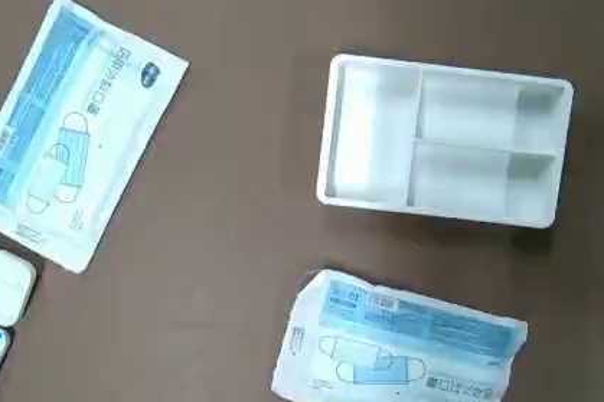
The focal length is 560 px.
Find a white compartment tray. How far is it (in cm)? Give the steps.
Location: (433, 140)
Endpoints: (324, 127), (563, 155)
Span in the image = sqrt((563 - 324)**2 + (155 - 127)**2) = 241 px
Real span ~ 23.7 cm
Depth = focal length * real span / span in the image = 560 * 23.7 / 241 = 55.1 cm
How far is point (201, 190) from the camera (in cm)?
58.0
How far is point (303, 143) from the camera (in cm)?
57.5
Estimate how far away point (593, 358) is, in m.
0.593
